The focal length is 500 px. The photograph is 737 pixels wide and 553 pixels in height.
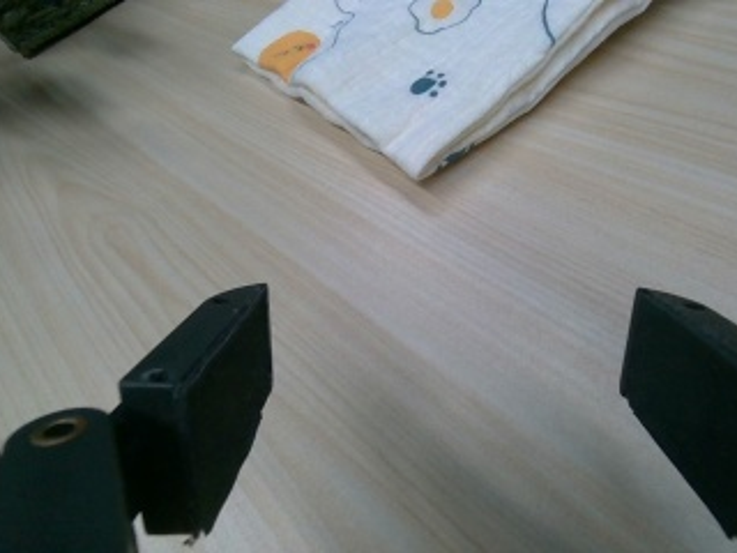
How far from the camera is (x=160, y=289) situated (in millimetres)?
187

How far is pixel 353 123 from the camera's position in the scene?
0.616ft

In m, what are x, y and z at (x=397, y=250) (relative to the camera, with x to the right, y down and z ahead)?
(0.010, -0.009, 0.165)

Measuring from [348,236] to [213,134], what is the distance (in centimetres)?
10.1

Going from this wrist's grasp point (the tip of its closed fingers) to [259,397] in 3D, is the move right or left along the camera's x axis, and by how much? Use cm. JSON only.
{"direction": "left", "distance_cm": 3.4}

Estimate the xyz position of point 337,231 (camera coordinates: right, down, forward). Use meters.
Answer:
(-0.011, -0.016, 0.178)

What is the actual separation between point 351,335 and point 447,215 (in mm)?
52

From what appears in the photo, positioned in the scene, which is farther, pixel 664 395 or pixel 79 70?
pixel 79 70

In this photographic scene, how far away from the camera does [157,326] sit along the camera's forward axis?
0.581 ft

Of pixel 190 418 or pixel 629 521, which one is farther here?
pixel 629 521

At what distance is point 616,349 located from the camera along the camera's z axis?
0.126 m

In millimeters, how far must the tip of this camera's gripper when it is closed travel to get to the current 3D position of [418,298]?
41

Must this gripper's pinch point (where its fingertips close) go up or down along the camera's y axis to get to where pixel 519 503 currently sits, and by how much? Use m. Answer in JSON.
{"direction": "down", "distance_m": 0.046}

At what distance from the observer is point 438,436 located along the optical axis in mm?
127

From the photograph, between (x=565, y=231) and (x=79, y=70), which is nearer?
(x=565, y=231)

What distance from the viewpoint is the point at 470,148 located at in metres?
0.181

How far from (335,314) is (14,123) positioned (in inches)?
10.12

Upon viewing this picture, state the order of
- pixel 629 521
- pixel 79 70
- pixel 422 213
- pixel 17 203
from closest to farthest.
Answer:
1. pixel 629 521
2. pixel 422 213
3. pixel 17 203
4. pixel 79 70

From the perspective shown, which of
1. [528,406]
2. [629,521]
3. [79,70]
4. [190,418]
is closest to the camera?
[190,418]

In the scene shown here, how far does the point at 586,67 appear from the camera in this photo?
7.46 inches

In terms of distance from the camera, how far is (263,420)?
0.145m

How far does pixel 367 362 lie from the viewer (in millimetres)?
145

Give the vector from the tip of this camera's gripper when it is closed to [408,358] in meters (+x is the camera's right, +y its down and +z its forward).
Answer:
(-0.004, 0.017, 0.031)

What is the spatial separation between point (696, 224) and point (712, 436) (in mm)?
94

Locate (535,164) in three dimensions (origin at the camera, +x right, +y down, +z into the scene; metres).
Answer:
(0.058, -0.039, 0.169)

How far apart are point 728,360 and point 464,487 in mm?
72

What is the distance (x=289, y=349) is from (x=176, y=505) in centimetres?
9.1
